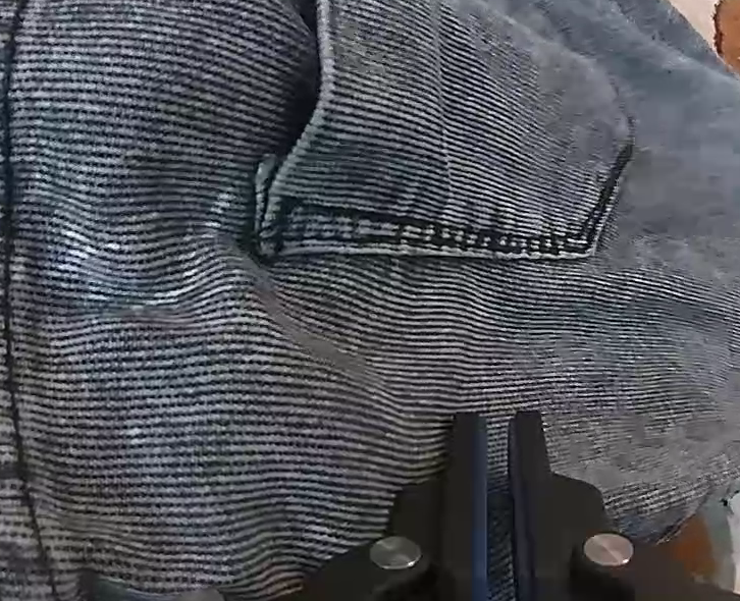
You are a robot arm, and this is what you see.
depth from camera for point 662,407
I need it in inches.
Its depth is about 6.2 inches.
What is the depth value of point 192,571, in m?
Looks like 0.081 meters.
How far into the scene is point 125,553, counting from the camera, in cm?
Roughly 7.7 centimeters from the viewpoint.
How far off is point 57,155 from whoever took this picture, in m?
It's 0.081 meters away.
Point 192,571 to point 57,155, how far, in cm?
6.2 centimeters
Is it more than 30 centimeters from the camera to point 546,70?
nope
